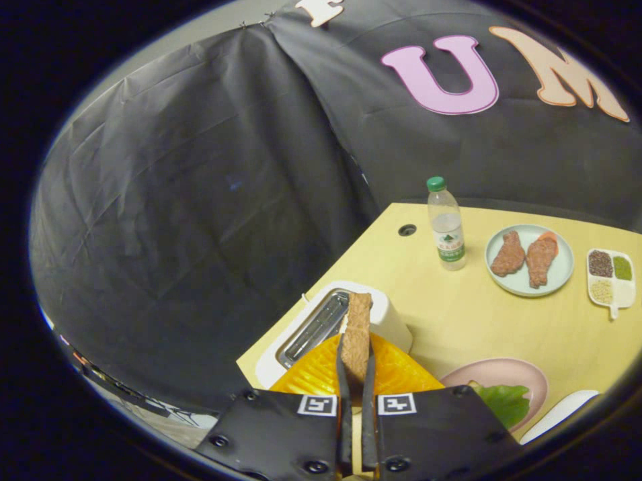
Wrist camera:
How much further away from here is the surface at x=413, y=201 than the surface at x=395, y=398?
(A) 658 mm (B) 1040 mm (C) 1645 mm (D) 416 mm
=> (A)
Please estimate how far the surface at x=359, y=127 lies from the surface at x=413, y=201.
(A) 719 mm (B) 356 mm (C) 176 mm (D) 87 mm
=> (B)
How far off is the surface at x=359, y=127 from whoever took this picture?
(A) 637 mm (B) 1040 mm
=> (A)
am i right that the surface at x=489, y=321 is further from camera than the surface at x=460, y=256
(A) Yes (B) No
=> (B)
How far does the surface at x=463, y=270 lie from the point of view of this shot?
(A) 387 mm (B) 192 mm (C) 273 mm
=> (A)
